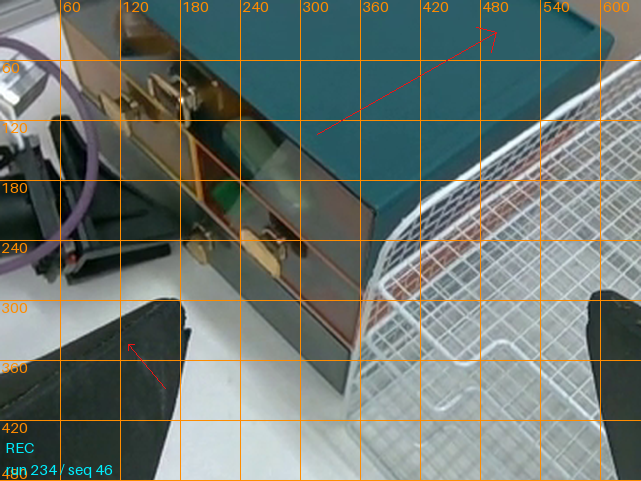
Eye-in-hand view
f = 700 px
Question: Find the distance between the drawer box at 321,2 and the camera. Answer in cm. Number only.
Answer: 44.3

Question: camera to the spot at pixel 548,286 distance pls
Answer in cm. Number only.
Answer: 58.9

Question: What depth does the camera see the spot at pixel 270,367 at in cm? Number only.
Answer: 54.7

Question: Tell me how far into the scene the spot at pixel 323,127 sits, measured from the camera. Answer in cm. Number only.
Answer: 37.8

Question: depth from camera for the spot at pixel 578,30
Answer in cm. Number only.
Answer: 44.2

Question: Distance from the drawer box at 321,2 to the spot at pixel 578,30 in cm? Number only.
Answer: 17.1

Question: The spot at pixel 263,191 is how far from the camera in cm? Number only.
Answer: 43.6

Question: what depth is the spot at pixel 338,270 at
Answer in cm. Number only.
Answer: 41.5

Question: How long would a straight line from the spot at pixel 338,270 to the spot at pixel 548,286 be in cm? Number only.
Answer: 25.6

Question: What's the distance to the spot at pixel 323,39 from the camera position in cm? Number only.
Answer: 42.2

